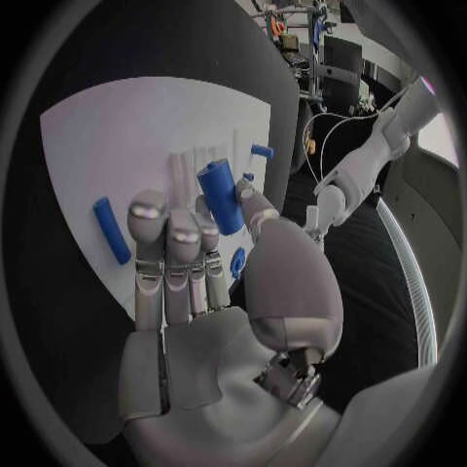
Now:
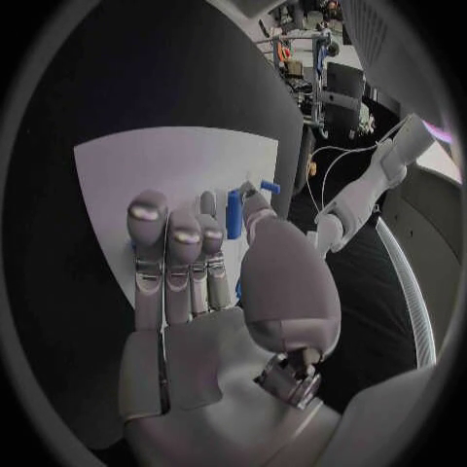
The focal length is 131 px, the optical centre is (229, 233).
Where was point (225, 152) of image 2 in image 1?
[206, 107]
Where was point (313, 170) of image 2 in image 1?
[312, 148]
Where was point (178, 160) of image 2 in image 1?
[149, 113]
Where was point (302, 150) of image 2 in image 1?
[299, 124]
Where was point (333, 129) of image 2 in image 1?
[332, 104]
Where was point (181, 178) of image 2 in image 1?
[154, 133]
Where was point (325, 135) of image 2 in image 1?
[324, 110]
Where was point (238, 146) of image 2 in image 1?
[223, 103]
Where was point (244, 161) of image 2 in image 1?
[231, 121]
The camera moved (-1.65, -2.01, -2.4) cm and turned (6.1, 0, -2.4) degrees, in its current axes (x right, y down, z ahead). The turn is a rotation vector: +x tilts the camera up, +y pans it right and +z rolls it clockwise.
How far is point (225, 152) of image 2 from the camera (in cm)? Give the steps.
In image 1: (206, 107)
Lens distortion: too large to triangulate
Estimated depth ≈ 16.6 cm
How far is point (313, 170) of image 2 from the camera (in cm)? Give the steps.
In image 1: (312, 148)
Lens distortion: too large to triangulate
Estimated depth ≈ 167.9 cm
